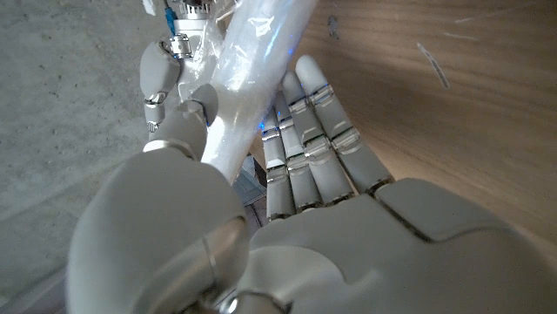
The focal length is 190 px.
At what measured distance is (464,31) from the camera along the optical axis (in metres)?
0.151

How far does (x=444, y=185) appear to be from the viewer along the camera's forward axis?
0.232 metres

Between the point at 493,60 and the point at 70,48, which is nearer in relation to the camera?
the point at 493,60

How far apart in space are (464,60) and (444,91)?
0.092ft

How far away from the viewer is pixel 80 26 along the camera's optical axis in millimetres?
772

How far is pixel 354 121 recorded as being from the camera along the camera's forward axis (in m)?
0.301

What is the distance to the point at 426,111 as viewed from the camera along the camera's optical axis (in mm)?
205

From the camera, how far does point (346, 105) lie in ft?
0.980

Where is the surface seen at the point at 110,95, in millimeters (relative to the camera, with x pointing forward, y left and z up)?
(921, 779, 289)

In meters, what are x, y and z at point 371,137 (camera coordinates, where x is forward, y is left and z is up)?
(0.289, -0.144, 0.033)

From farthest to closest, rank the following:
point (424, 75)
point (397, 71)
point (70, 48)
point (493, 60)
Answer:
point (70, 48)
point (397, 71)
point (424, 75)
point (493, 60)

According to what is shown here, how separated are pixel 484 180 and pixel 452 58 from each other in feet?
0.384

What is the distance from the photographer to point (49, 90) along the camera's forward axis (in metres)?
0.793

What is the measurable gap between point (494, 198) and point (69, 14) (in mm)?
1272

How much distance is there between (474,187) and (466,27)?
14.6 cm

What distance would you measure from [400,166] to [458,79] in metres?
0.124

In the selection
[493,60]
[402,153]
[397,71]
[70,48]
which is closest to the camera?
[493,60]

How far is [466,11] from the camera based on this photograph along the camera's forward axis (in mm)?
145

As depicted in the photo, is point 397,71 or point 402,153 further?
point 402,153

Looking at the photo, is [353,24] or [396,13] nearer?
[396,13]

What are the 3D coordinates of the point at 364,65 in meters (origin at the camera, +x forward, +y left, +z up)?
(0.240, -0.111, 0.109)

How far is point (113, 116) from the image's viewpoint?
959 mm

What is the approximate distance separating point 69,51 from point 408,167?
1.209 m
